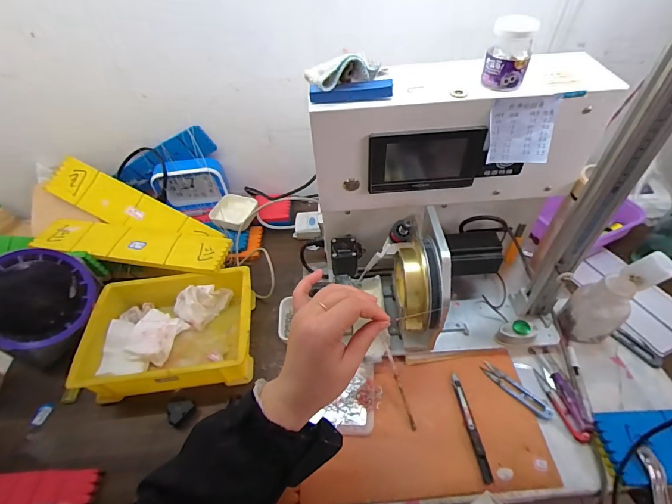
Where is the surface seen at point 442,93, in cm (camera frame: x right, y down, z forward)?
(11.9, -17.7, 39.7)

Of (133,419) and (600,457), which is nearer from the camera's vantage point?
(600,457)

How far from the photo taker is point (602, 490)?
0.43 metres

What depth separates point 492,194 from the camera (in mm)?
493

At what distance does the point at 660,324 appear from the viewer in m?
0.57

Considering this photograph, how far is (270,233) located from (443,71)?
456mm

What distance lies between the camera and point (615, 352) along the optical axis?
54.4 cm

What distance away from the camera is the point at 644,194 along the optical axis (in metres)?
0.70

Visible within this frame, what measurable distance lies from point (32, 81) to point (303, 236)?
635mm

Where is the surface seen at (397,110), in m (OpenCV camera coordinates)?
(0.069, -0.159, 0.400)

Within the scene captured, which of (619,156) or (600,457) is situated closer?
(619,156)

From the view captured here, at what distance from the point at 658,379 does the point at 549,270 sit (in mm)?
227

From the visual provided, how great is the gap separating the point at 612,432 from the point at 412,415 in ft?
0.81

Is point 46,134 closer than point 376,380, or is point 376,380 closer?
point 376,380

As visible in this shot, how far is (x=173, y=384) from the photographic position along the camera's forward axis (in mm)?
520

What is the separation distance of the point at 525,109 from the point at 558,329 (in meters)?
0.36

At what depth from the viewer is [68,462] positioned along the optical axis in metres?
0.48

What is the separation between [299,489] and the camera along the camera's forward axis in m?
0.44

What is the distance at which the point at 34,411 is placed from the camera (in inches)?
20.27

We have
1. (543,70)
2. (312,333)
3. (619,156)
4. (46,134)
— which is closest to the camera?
(312,333)

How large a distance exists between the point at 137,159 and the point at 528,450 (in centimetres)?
83.8

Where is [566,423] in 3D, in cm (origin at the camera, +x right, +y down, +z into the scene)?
(30.7, 22.9, 47.4)

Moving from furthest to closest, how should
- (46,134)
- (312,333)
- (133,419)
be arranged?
1. (46,134)
2. (133,419)
3. (312,333)
